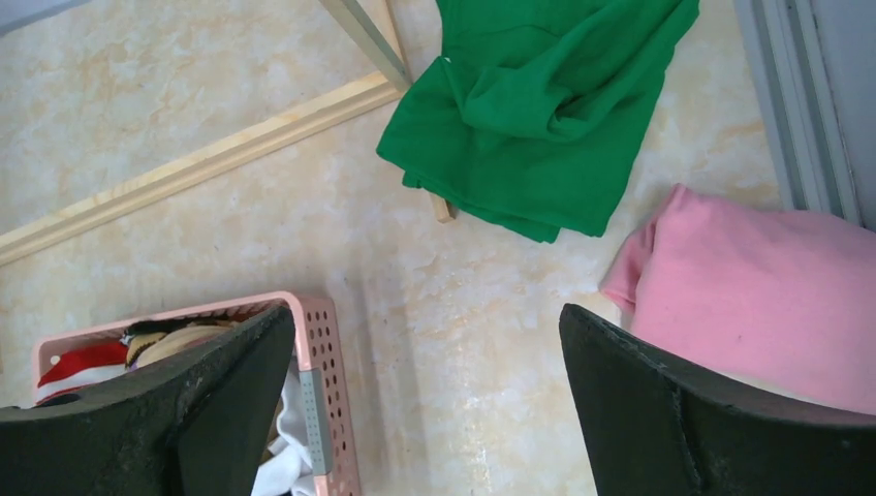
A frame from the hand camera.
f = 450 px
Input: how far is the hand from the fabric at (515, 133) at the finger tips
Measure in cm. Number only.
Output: 20.7
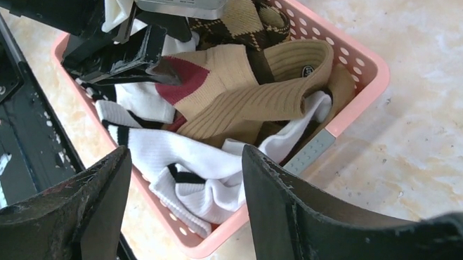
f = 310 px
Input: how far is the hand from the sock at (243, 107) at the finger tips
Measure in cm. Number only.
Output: 9.9
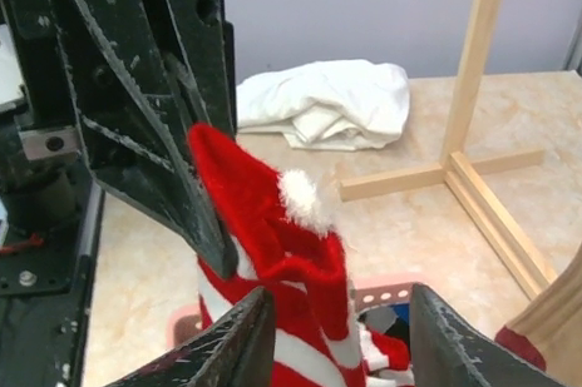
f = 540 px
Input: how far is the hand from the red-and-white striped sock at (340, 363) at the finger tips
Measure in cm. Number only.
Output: 2.5
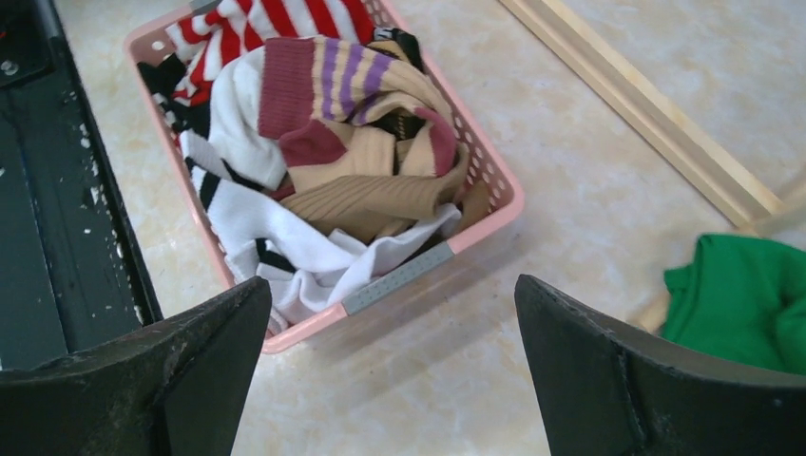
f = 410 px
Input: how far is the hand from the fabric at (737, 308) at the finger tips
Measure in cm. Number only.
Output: 28.5
